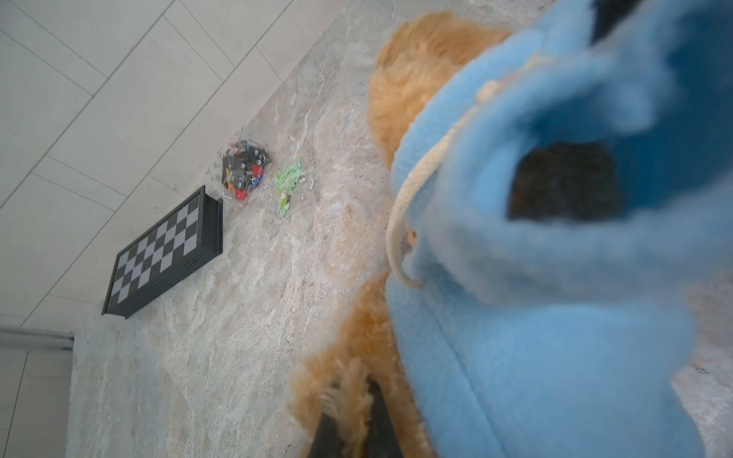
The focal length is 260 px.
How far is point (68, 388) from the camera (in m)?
0.523
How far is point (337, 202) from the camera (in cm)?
34.4
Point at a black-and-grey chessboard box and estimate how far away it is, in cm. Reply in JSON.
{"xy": [181, 242], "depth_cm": 41.9}
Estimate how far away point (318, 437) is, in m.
0.066
